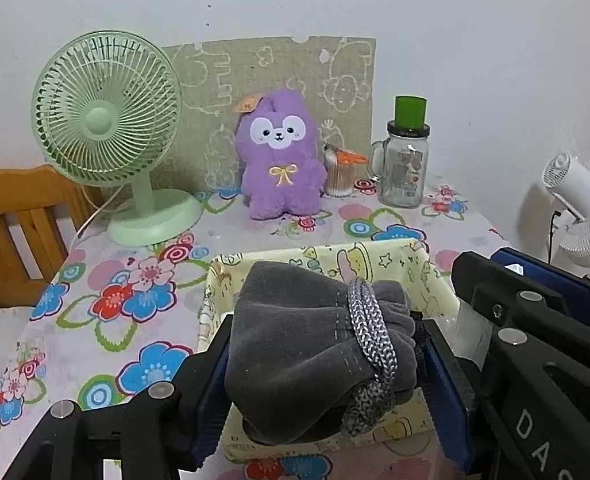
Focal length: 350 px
For this image, determine the depth of the surface at (538, 192). Report lengths in inches.
30.4 inches
For this image, determine the depth of the surface at (321, 288). Report lengths in inches.
4.0 inches
For this image, determine the depth of the surface at (57, 355). Report lengths in inches.
12.9 inches
